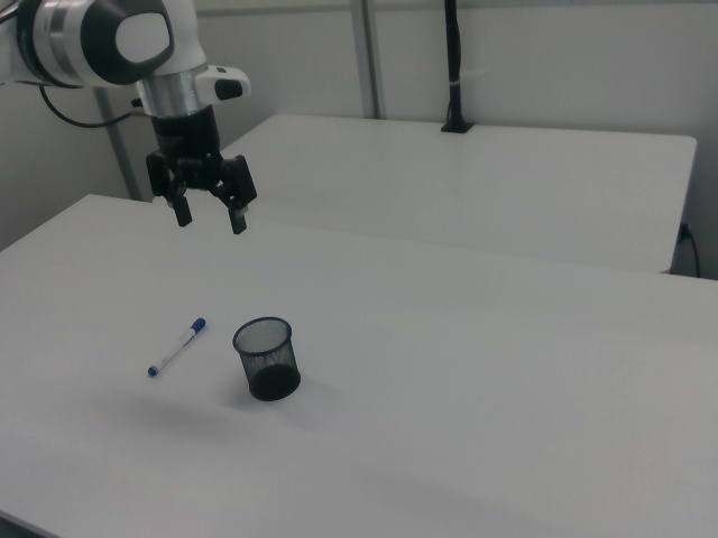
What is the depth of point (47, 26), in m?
0.685
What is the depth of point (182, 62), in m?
0.773
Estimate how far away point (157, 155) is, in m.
0.892
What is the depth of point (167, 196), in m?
0.909
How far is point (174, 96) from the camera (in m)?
0.784
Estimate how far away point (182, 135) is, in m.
0.813
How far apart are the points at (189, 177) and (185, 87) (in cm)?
12.9
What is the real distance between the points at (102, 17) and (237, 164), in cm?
23.1
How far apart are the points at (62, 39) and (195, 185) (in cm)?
24.8
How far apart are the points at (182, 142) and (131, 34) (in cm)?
15.7
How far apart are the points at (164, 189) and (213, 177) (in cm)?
9.8
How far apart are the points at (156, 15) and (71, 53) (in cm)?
9.6
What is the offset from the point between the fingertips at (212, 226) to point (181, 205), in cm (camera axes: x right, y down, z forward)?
-4.3, -2.9, 0.3
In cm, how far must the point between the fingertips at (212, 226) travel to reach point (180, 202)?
5.5
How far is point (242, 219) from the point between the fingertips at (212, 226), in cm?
6.0
